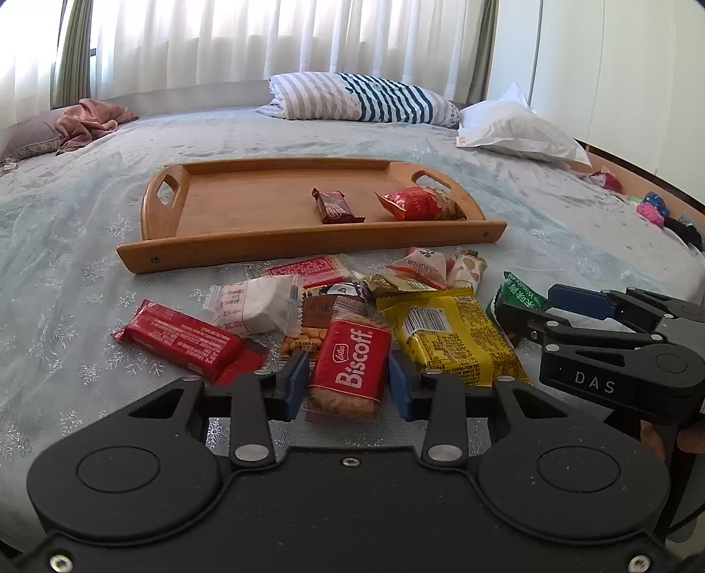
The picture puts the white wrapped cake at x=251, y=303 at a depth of 0.18 m.
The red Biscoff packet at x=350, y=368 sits 0.14 m from the camera.
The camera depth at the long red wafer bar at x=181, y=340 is 0.15 m.
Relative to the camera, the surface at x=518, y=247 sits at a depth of 0.34 m.
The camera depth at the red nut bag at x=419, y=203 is 0.31 m.
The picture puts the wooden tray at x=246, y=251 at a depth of 0.25 m.
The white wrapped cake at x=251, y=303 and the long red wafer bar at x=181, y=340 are 0.05 m apart.
